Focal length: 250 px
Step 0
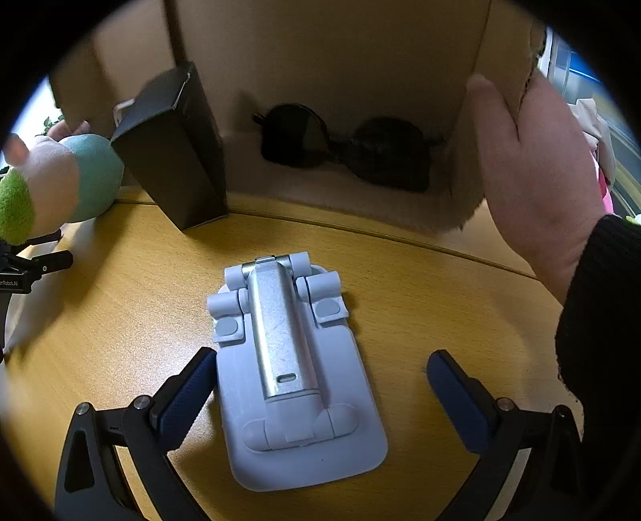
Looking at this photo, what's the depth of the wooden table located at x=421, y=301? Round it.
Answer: 0.13 m.
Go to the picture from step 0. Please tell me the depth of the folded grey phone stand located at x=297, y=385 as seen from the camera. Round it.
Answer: 0.08 m.
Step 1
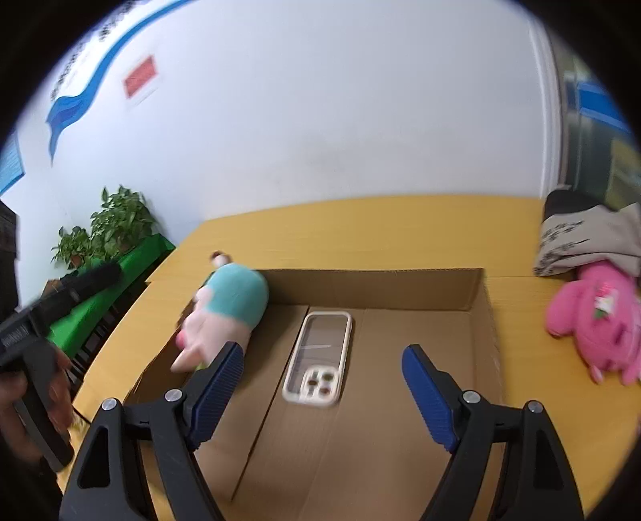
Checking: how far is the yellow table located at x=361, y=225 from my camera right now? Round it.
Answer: 0.62 m.
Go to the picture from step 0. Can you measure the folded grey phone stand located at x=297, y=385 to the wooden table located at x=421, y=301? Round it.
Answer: 0.08 m.
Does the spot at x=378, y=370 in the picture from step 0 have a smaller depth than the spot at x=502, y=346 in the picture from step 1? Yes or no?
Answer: Yes.
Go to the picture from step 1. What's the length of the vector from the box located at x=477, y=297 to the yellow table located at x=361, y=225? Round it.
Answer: 0.38 m.
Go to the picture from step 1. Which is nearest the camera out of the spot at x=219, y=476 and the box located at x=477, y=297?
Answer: The spot at x=219, y=476.
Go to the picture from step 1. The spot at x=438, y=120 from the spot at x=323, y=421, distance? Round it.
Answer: 0.75 m.
